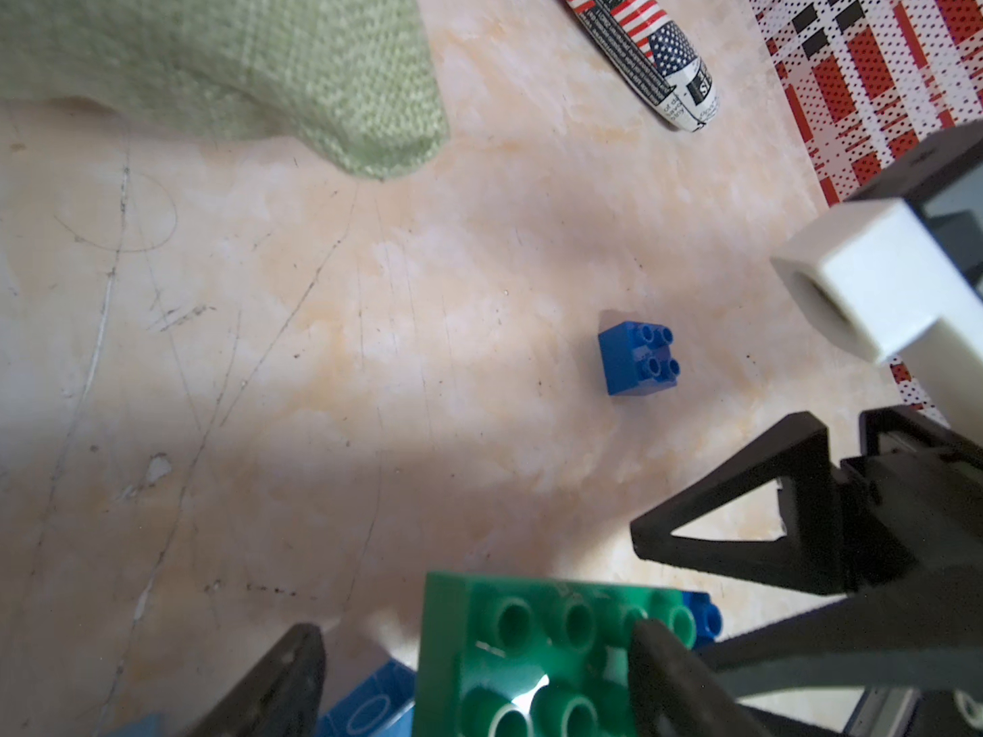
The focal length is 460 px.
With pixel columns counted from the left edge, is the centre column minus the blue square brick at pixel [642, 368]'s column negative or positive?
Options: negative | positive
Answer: negative
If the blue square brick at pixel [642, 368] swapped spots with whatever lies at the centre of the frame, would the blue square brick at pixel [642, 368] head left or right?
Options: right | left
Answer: left
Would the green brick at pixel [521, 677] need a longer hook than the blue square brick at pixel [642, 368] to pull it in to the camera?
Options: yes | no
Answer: no
